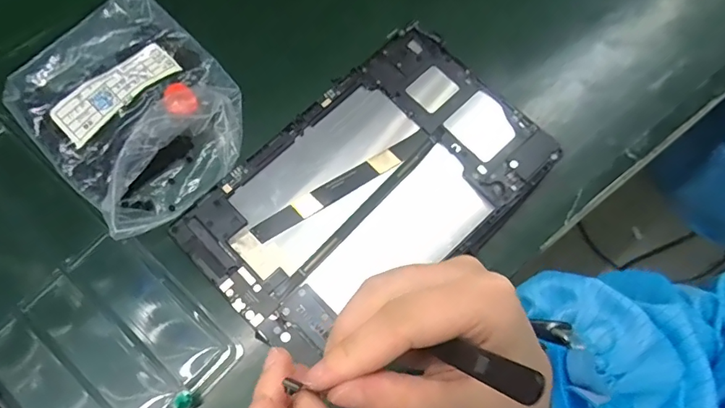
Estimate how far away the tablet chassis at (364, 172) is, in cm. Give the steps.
Opposite edges: (238, 315), (493, 92)
Real size ~ 23.2 cm
Apparent size = sqrt((493 - 238)**2 + (315 - 92)**2) = 339 px
Focal length ~ 470 px
Depth = focal length * real size / apparent size = 470 * 23.2 / 339 = 32.2 cm
